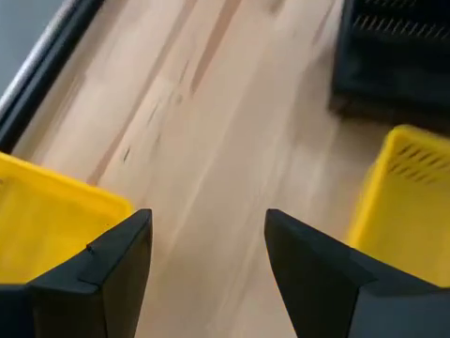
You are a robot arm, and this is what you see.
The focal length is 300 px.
If the robot turns its camera a little to the left, does the yellow basket at (11, 216) move toward the middle of the view?
yes

A vertical line starts at the photo's centre and slides sideways. To cross the black basket at (410, 69) before reaching a side edge, which way should it slide, right or left?
right

Scanning this image right to left, as in Arabic, would you reach the yellow basket at (11, 216) before or after the centre?
after

